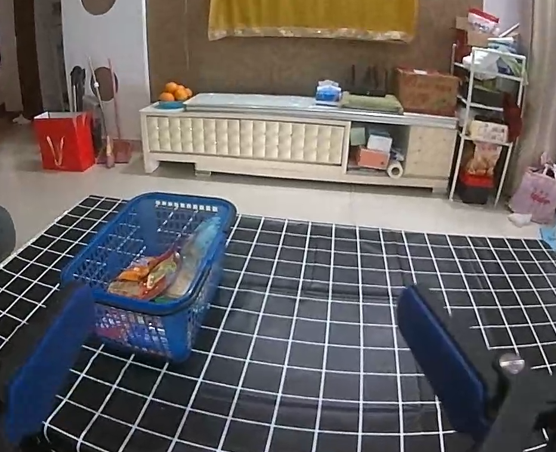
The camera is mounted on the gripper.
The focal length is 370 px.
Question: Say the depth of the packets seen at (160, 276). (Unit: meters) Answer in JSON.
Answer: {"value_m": 0.54}

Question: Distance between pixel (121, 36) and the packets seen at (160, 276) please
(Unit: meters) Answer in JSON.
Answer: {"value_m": 2.12}

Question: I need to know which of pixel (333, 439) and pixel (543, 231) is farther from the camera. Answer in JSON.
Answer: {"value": "pixel (543, 231)"}

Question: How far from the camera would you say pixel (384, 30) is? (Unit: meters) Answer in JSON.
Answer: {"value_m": 1.76}

